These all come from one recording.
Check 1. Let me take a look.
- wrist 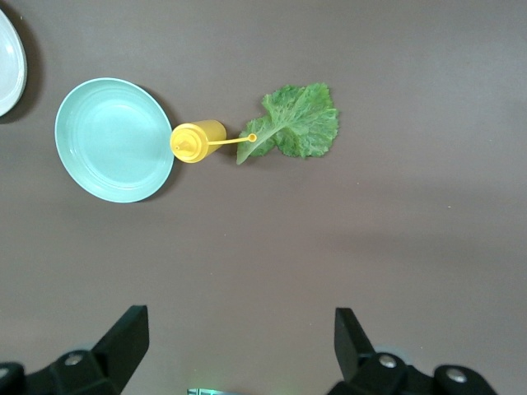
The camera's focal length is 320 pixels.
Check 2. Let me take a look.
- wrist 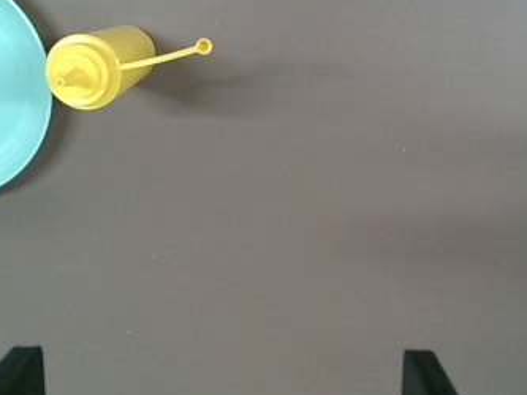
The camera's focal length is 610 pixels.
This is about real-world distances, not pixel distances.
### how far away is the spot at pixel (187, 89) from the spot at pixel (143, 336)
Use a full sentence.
The real-world distance between the spot at pixel (143, 336) and the spot at pixel (187, 89) is approximately 0.242 metres.

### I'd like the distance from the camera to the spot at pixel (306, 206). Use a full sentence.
Relative to the camera, the spot at pixel (306, 206) sits at a depth of 0.548 metres.

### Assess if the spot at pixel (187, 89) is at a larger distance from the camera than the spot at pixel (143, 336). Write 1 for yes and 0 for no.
0

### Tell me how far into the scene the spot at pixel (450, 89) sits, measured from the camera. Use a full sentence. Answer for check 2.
The spot at pixel (450, 89) lies at roughly 0.512 metres from the camera.

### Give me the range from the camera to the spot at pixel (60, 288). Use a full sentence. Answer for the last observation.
The z-distance from the camera to the spot at pixel (60, 288) is 0.580 metres.

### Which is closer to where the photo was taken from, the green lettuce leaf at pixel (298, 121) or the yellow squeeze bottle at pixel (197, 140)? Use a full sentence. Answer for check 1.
The green lettuce leaf at pixel (298, 121) and the yellow squeeze bottle at pixel (197, 140) differ in depth, and the closer of them is the yellow squeeze bottle.

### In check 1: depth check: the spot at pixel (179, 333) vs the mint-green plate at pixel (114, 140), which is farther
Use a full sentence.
For the spot at pixel (179, 333) versus the mint-green plate at pixel (114, 140), the deeper object is the spot at pixel (179, 333).

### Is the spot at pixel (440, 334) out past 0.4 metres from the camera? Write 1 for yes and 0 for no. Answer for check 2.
1

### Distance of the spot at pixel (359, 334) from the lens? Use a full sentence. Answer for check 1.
The estimated depth of the spot at pixel (359, 334) from the camera is 0.122 metres.

